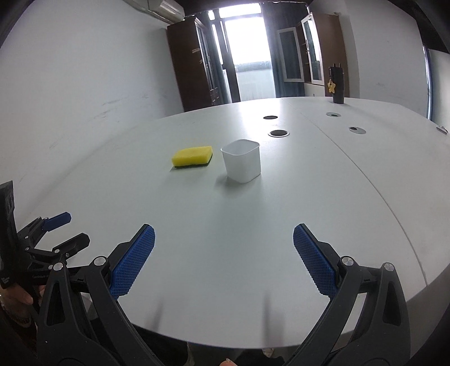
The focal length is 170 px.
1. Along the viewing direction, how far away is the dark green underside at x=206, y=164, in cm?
40.8 centimeters
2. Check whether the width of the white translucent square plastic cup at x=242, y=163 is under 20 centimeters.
yes
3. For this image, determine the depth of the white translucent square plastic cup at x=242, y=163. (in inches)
11.6 inches
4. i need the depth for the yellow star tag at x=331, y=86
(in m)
0.720 meters
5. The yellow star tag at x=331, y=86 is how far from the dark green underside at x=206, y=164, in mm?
854 millimeters
